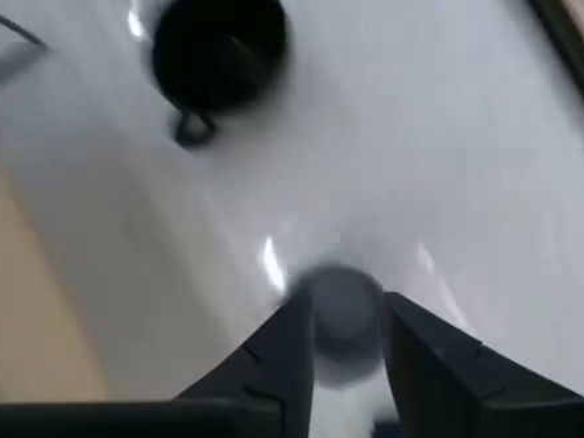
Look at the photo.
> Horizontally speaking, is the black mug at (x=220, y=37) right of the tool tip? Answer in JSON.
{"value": false}
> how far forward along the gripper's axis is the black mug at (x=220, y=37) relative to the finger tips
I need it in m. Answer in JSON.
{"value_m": 0.292}
